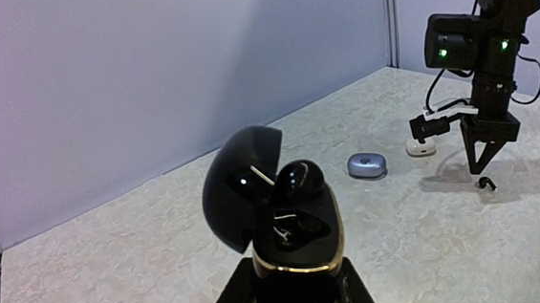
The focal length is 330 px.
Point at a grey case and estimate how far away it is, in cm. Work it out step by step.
Pixel: (368, 165)
Opposite edges: (347, 166), (386, 166)
Size in pixels = 386 - 347 = 39 px
Real size ≈ 6.3 cm
Distance = focal length * real size / size in pixels = 330 * 6.3 / 39 = 53.3 cm
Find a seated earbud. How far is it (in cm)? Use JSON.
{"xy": [298, 178], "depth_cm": 8.4}
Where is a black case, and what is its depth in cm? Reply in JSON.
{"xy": [294, 248], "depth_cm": 7.0}
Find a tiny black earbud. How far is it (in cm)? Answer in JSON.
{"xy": [486, 183], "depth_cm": 42.6}
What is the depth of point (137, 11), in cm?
51.6
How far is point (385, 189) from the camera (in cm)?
47.2
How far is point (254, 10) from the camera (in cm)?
67.4
